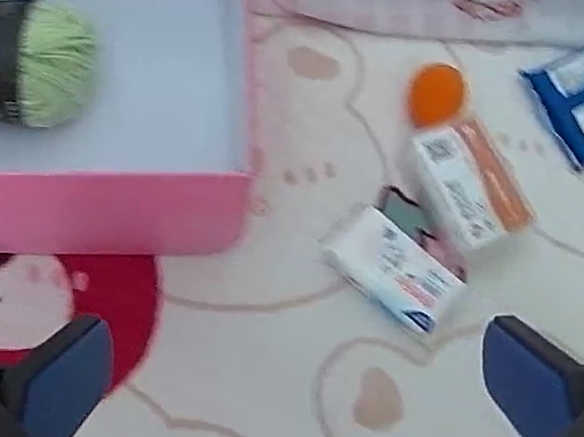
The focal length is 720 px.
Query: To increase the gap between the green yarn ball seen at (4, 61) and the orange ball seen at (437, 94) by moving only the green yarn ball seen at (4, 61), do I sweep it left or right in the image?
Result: left
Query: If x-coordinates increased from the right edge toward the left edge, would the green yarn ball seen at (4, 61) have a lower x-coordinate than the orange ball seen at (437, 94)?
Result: no
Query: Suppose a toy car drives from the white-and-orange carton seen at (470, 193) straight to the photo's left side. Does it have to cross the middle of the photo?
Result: yes
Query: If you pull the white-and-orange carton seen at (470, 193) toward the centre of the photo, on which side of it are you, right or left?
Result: left
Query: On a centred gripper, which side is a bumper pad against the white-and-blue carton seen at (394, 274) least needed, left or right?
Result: left
